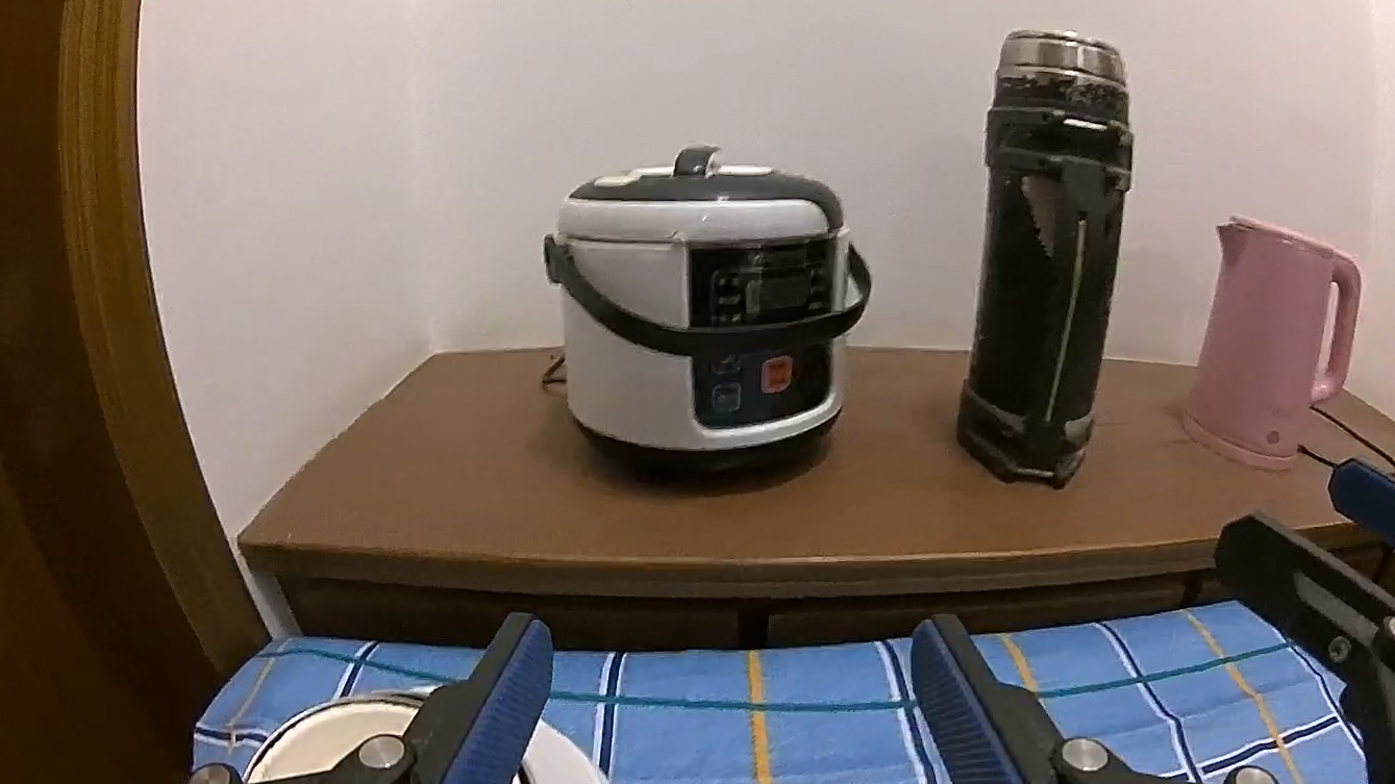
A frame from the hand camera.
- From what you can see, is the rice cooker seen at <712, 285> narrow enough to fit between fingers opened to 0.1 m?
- No.
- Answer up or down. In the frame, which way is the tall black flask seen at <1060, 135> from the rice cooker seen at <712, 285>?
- Up.
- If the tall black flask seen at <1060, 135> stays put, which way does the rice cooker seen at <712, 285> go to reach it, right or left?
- Right.
